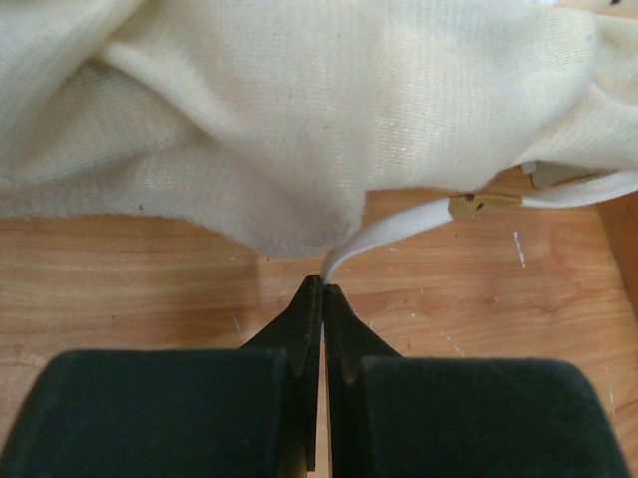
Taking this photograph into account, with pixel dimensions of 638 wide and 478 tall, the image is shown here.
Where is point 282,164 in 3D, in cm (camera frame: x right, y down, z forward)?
(-1.0, -1.8, 8.9)

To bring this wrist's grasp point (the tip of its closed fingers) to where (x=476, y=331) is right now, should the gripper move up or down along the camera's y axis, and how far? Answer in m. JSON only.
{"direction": "down", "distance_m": 0.039}

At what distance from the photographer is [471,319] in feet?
0.817

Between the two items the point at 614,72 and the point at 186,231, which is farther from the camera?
the point at 186,231

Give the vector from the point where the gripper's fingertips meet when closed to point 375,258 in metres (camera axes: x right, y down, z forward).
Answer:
(0.030, -0.009, 0.075)

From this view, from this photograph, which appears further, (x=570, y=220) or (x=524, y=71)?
(x=570, y=220)

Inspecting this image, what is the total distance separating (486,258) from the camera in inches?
10.30

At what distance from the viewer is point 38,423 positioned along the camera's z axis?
31 millimetres

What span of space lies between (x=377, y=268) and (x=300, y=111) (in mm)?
151

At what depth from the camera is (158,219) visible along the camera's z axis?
0.583 ft

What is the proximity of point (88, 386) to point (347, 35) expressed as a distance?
83 mm

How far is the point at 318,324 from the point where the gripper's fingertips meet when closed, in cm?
4.8

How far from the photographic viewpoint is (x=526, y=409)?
3.2 centimetres

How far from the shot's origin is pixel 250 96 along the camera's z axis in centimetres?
8.2

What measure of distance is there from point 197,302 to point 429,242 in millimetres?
141

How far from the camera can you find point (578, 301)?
297mm

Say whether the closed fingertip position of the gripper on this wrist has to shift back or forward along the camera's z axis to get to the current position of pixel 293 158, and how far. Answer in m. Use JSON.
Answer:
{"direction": "back", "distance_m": 0.061}

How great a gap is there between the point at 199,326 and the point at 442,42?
0.492 ft

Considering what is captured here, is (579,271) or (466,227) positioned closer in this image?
(466,227)

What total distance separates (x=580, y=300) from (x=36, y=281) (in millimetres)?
347

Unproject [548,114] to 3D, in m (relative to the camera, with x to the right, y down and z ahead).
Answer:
(0.059, -0.034, 0.101)

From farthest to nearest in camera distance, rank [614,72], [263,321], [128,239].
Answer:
[263,321]
[128,239]
[614,72]

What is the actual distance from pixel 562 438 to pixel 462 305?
0.229 meters

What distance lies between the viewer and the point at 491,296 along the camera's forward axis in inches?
10.21

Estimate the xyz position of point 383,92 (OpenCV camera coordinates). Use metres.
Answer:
(0.014, -0.035, 0.091)

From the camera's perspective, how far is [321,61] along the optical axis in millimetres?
84

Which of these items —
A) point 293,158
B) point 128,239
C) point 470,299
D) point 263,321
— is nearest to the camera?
point 293,158
